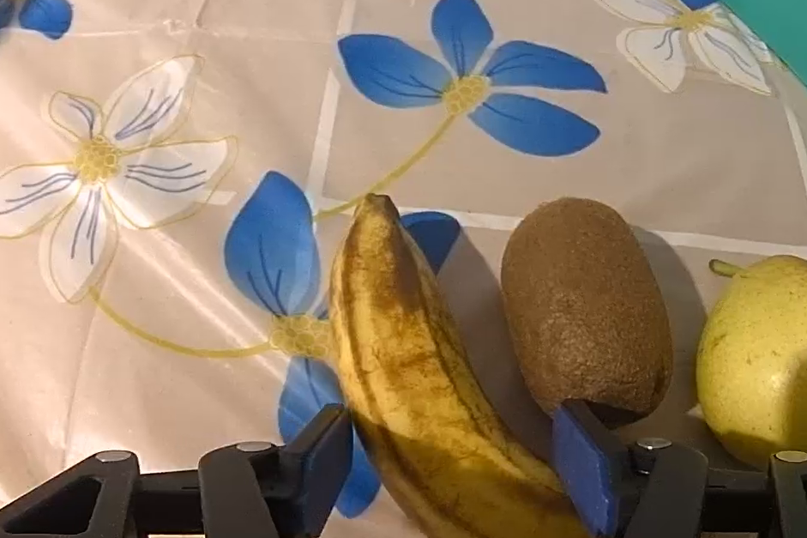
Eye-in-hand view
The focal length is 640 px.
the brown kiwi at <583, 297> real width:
4.4 centimetres
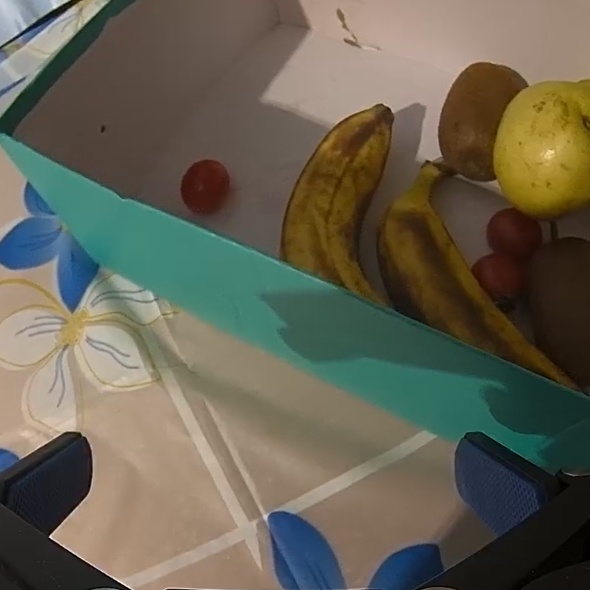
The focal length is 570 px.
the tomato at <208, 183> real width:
2.5 centimetres
